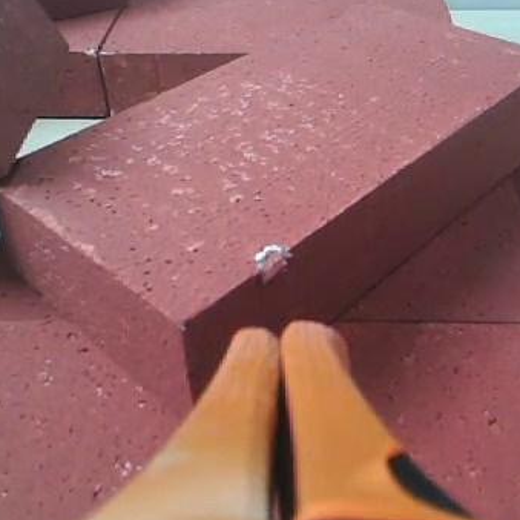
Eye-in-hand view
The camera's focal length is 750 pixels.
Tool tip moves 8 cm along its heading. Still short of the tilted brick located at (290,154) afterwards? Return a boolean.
True

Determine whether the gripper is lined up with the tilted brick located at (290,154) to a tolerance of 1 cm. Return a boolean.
False

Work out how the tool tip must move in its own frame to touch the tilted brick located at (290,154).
Right: 0.4 cm, down: 2.1 cm and forward: 18.1 cm

